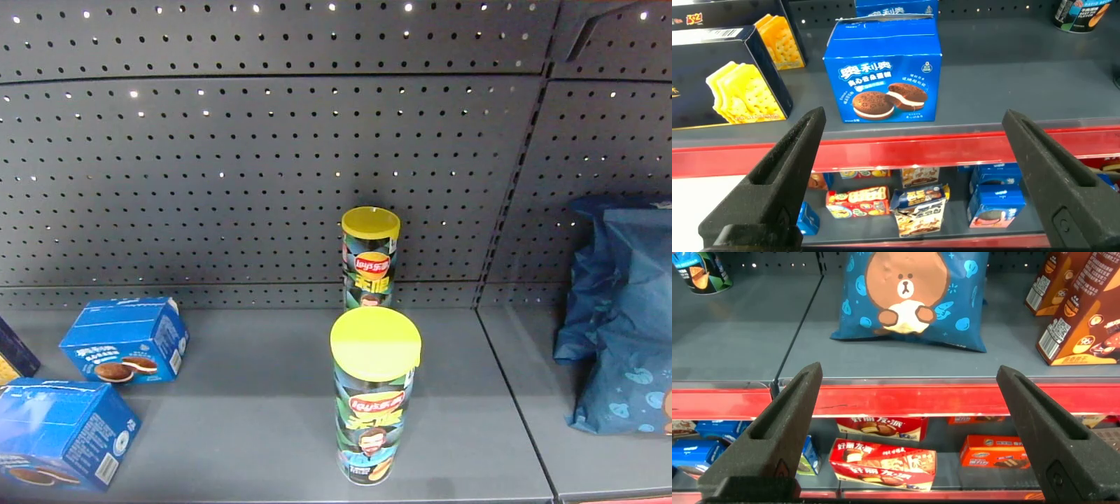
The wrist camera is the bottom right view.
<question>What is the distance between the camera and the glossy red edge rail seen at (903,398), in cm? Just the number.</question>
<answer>28.7</answer>
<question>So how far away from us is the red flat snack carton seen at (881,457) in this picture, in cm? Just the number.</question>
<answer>54.5</answer>
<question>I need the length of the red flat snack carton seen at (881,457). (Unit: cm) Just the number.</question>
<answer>25.1</answer>
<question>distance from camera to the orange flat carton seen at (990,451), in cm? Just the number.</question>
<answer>60.5</answer>
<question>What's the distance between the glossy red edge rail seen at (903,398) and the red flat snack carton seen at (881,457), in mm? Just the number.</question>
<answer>309</answer>
